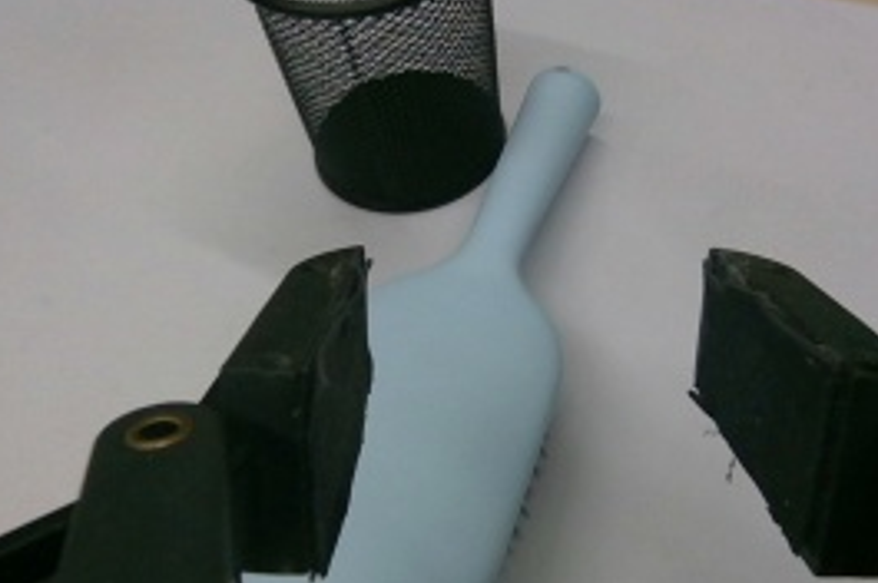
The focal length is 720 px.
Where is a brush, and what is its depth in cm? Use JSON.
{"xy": [465, 349], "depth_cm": 20.6}
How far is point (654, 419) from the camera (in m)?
0.228
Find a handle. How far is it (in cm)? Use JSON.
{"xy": [558, 110], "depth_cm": 27.8}
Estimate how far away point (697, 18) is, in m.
0.347
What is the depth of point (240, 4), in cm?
39.9
